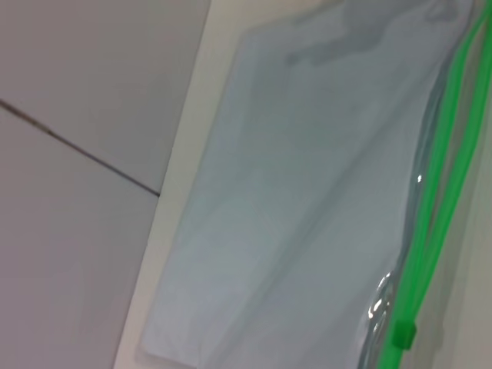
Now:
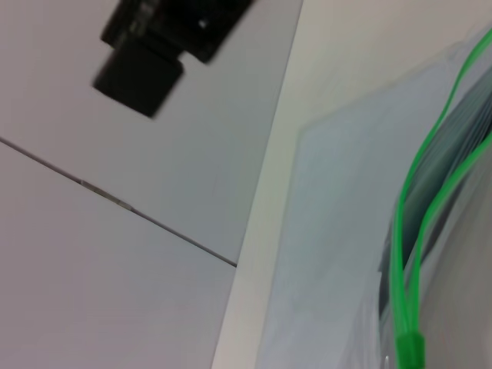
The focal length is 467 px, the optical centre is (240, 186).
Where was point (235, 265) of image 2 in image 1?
[158, 195]
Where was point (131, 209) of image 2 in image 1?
[49, 132]
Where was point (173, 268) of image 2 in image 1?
[94, 196]
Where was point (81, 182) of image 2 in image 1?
out of view
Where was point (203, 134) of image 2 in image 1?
[126, 57]
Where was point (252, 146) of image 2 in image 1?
[177, 73]
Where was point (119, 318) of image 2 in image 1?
[38, 245]
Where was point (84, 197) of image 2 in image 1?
out of view
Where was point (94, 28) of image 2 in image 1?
out of view
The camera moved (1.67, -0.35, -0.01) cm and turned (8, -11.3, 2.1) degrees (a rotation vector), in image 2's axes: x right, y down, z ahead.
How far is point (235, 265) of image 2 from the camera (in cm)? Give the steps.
Same point in image 1: (158, 195)
Lens distortion: small
With the camera's turn undone = (158, 195) rotated by (-8, 11.3, -2.1) degrees = (252, 262)
Shift in x = 252 - 235 = 17 px
Pixels from centre = 252 - 240 = 12 px
Depth = (focal length * move right - pixels from centre * move ahead) / shift = (467 * 1.67 - 12 * (-0.01)) / 17 = (779.89 - (-0.12)) / 17 = 780.01 / 17 = 45.9 cm
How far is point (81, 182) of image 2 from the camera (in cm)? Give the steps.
Same point in image 1: out of view, so can't triangulate
Depth ~ 37.4 cm
